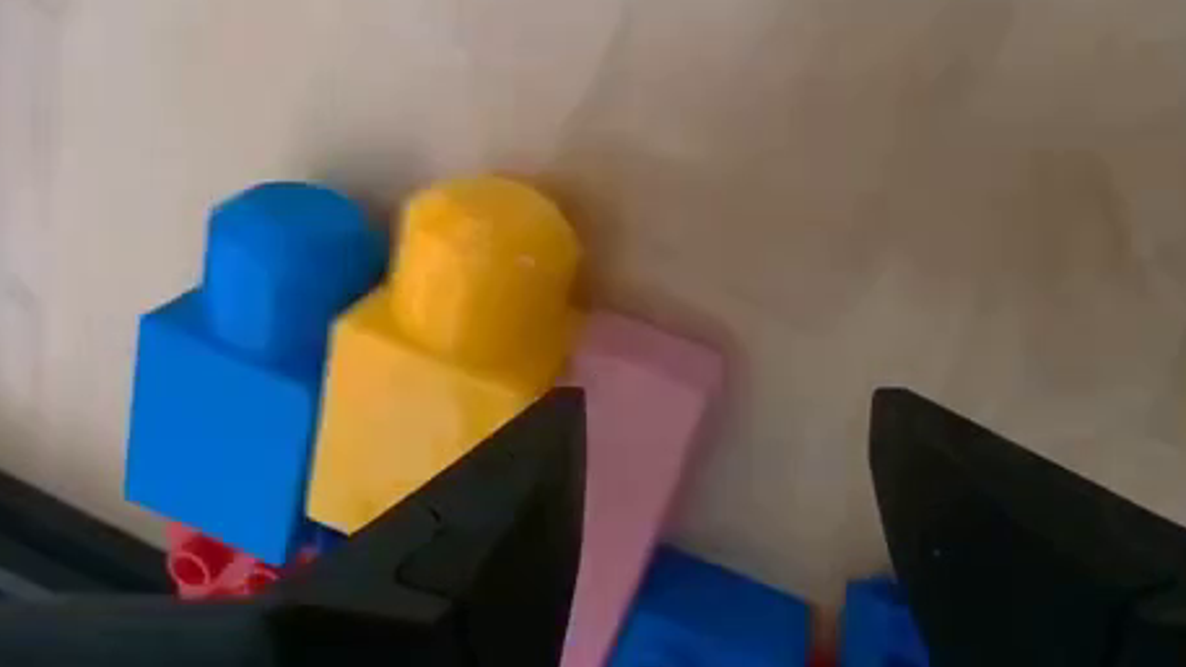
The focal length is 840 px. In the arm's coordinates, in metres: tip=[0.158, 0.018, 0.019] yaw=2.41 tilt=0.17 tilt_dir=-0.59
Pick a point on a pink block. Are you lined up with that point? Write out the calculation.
Pink block: pixel (644, 439)
Spot straight below the gripper: (740, 332)
Gap right in the picture ≈ -0.013 m
Gap up in the picture ≈ -0.012 m
Picture right, in the arm's axes = (cos(yaw), sin(yaw)) = (cos(2.41), sin(2.41)) = (-0.744, 0.668)
Picture up, in the arm's axes = (-sin(yaw), cos(yaw)) = (-0.668, -0.744)
Move = gap right × picture right + gap up × picture up = -0.013 × (-0.744, 0.668) + (-0.012) × (-0.668, -0.744) = (0.018, 0.000) m
Target = tip + move = (0.158, 0.018) + (0.018, 0.000) = (0.176, 0.018) m
Length of the move = √(0.018² + 0.000²) = 0.018 m
Lined up (within 0.02 m)? 0.018 < 0.02, so yes
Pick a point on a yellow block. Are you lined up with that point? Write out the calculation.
Yellow block: pixel (452, 346)
Spot straight below the gripper: (740, 332)
Gap right in the picture ≈ -0.039 m
Gap up in the picture ≈ 0.007 m
Picture right, in the arm's axes = (cos(yaw), sin(yaw)) = (cos(2.41), sin(2.41)) = (-0.744, 0.668)
Picture up, in the arm's axes = (-sin(yaw), cos(yaw)) = (-0.668, -0.744)
Move = gap right × picture right + gap up × picture up = -0.039 × (-0.744, 0.668) + 0.007 × (-0.668, -0.744) = (0.024, -0.031) m
Target = tip + move = (0.158, 0.018) + (0.024, -0.031) = (0.182, -0.013) m
Length of the move = √(0.024² + (-0.031)²) = 0.039 m
Lined up (within 0.02 m)? 0.039 ≥ 0.02, so no
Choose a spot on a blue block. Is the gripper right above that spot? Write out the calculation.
Blue block: pixel (245, 380)
Spot straight below the gripper: (740, 332)
Gap right in the picture ≈ -0.073 m
Gap up in the picture ≈ -0.001 m
Picture right, in the arm's axes = (cos(yaw), sin(yaw)) = (cos(2.41), sin(2.41)) = (-0.744, 0.668)
Picture up, in the arm's axes = (-sin(yaw), cos(yaw)) = (-0.668, -0.744)
Move = gap right × picture right + gap up × picture up = -0.073 × (-0.744, 0.668) + (-0.001) × (-0.668, -0.744) = (0.055, -0.048) m
Target = tip + move = (0.158, 0.018) + (0.055, -0.048) = (0.213, -0.030) m
Length of the move = √(0.055² + (-0.048)²) = 0.073 m
Lined up (within 0.02 m)? 0.073 ≥ 0.02, so no
